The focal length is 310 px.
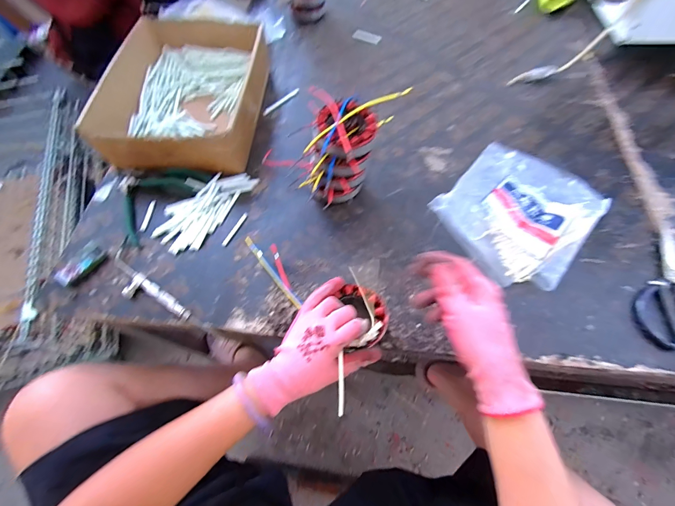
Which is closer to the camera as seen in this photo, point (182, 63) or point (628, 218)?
point (628, 218)

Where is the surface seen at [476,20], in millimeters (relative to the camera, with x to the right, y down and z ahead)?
(336, -561, 747)

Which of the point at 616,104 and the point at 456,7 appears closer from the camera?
the point at 616,104

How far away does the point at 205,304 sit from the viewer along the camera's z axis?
43.8 centimetres

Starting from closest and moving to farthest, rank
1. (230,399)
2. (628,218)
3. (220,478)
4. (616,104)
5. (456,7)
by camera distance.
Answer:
(230,399) < (220,478) < (628,218) < (616,104) < (456,7)

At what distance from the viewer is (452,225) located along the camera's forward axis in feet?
1.400

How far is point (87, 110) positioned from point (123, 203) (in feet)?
0.487

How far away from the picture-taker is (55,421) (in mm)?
384

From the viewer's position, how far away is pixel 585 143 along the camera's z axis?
0.564m

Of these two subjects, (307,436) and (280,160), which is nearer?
(280,160)

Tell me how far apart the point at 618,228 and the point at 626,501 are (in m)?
0.761

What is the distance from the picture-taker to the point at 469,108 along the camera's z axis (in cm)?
61.7

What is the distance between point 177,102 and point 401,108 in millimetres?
445

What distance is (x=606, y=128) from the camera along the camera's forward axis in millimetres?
577

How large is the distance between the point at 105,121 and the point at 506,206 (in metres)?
0.670

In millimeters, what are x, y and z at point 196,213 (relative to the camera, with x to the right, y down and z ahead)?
(-223, -63, 490)

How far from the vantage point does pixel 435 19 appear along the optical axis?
2.492 feet

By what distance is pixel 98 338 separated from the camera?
0.831 m

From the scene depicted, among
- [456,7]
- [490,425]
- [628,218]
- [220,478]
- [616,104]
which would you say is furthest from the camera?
[456,7]

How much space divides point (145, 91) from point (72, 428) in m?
0.573

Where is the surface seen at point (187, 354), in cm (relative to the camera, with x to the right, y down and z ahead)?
(-47.0, 31.7, 97.0)

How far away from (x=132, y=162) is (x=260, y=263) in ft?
0.936

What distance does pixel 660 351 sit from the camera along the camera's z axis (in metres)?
0.398
